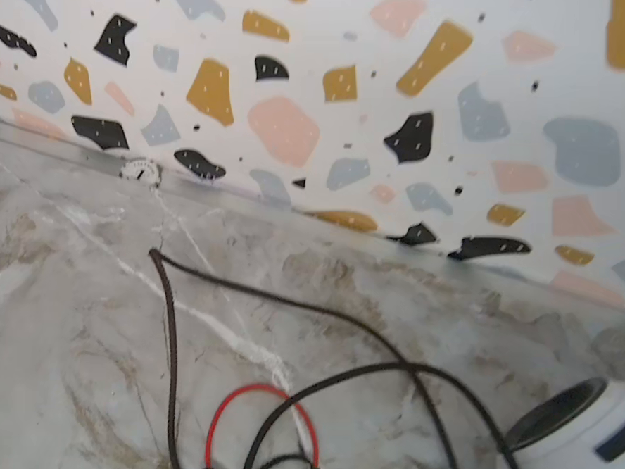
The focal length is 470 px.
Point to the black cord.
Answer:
(173, 362)

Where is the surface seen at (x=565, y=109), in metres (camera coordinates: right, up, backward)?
(0.143, 0.068, -0.345)

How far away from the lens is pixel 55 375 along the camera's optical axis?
0.955 ft

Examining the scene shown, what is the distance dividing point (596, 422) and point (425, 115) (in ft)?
0.638

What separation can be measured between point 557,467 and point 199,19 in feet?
1.050

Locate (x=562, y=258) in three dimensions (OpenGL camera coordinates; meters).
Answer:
(0.182, -0.020, -0.434)

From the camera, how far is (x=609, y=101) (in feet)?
1.106

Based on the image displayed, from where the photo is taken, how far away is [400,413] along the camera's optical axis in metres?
0.340

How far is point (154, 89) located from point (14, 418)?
259 millimetres

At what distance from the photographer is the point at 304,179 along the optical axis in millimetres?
419

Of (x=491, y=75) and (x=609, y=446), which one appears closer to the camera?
(x=609, y=446)

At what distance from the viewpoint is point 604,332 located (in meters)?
0.419

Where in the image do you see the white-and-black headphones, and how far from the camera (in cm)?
(600, 458), 26.0 cm

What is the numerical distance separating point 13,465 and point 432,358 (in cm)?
29.4

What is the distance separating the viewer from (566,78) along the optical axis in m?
0.331

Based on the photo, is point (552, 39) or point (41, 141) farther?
point (41, 141)

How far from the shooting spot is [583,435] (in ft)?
0.880

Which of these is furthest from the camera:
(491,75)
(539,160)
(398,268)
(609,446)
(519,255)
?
(519,255)

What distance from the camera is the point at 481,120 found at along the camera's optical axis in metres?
0.358
